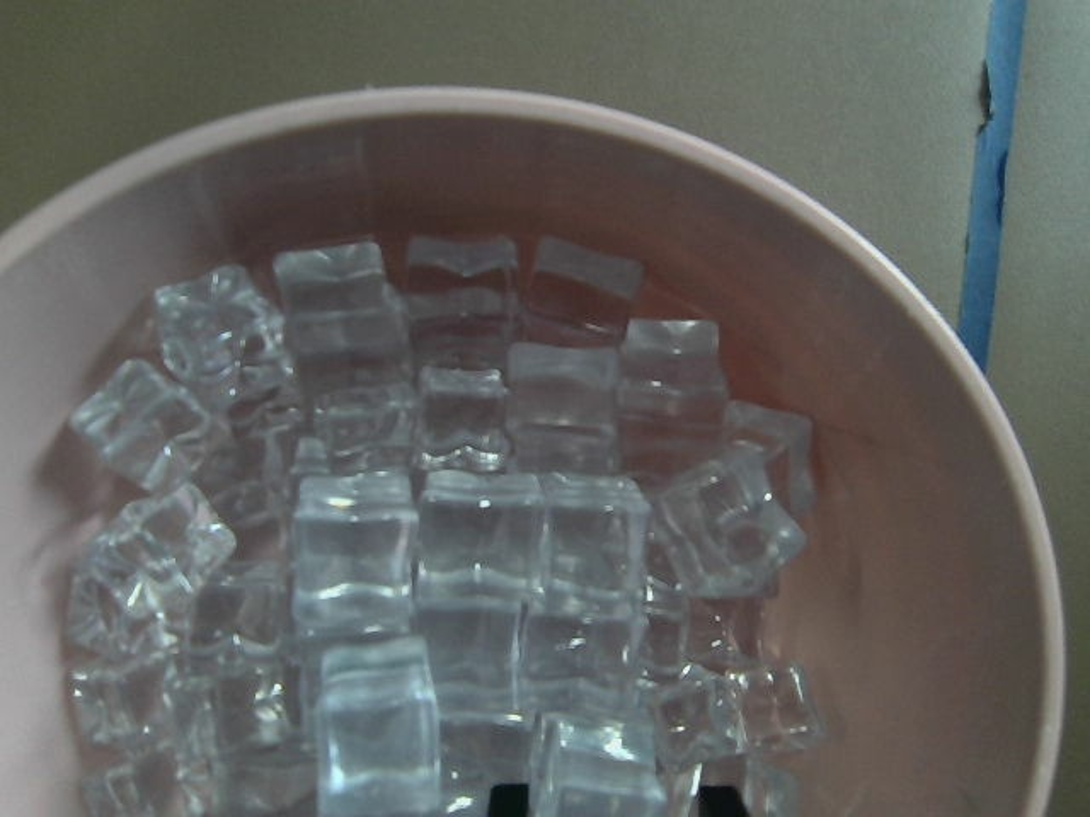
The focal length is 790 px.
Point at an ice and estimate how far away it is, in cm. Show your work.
Pixel: (149, 429)
Edges: (105, 385), (191, 471)
Apparent span = √((191 − 105)² + (471 − 385)²) = 122 px
Actual span ≈ 2.3 cm
Depth = focal length × actual span / apparent span = 790 × 2.3 / 122 = 14.9 cm
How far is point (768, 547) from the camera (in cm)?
16.7
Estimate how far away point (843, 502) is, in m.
0.172
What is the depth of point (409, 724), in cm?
15.1
